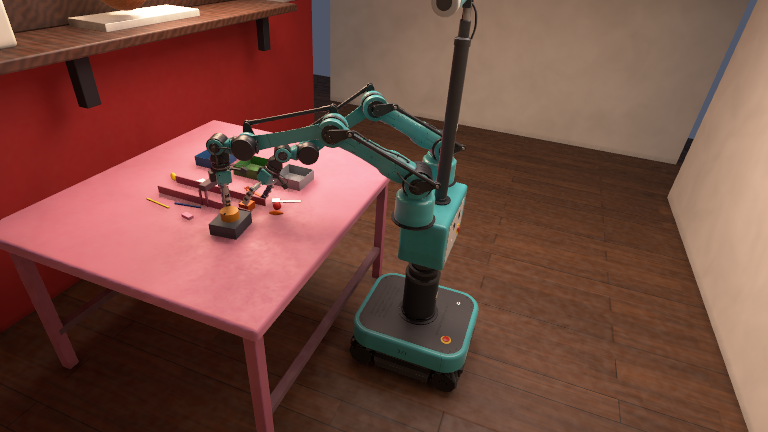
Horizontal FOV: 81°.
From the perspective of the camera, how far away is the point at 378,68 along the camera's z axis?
17.006 ft

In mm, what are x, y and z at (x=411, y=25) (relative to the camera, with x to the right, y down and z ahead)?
(296, -2051, 4820)

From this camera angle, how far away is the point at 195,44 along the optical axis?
117.45 inches

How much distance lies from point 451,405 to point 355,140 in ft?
4.290

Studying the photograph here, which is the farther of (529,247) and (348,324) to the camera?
(529,247)

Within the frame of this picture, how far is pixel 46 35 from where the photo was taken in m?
2.006

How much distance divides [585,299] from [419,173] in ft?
5.679

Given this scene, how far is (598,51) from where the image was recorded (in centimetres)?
431.9

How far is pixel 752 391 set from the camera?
2067 mm

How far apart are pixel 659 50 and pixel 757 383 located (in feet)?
10.566

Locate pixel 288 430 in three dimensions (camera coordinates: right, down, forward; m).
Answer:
(-0.404, 0.906, 1.892)

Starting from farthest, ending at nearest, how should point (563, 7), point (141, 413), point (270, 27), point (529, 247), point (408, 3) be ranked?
point (408, 3) > point (563, 7) > point (270, 27) > point (529, 247) > point (141, 413)

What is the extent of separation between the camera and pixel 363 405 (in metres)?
2.014

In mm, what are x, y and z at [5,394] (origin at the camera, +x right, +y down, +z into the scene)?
(-1650, 778, 1952)

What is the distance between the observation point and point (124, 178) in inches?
80.59

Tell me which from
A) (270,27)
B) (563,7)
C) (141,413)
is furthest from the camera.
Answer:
(563,7)

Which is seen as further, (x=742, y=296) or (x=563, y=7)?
(x=563, y=7)

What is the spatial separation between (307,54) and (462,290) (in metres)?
2.889

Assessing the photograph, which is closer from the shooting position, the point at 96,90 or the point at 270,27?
the point at 96,90

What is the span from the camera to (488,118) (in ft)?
16.437

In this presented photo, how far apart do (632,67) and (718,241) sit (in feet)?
7.243

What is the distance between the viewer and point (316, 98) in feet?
18.475

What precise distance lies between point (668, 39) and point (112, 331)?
4.883m
